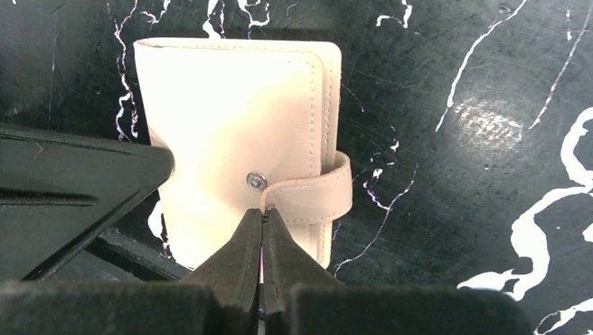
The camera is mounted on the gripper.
Q: Give me the range from the camera to the point at column 124, row 256.
A) 23.9 centimeters B) 11.7 centimeters
A: A
Q: Compare the point at column 80, row 62 with the point at column 196, row 0: which one is closer to the camera?
A) the point at column 196, row 0 B) the point at column 80, row 62
A: A
Q: What's the distance from my viewpoint to the point at column 66, row 184?
A) 29.8 centimeters B) 19.8 centimeters C) 44.9 centimeters D) 13.1 centimeters
A: D
Q: i need the depth for the point at column 485, row 73
A) 13.3 centimeters B) 19.8 centimeters C) 9.0 centimeters
A: A
Q: For the point at column 293, row 269 and the point at column 448, row 32, which is farther from the camera?
A) the point at column 448, row 32 B) the point at column 293, row 269
A: A
Q: Q: distance between the point at column 293, row 269 and the point at column 448, row 32?
A) 5.0 centimeters B) 17.4 centimeters C) 9.3 centimeters
A: C
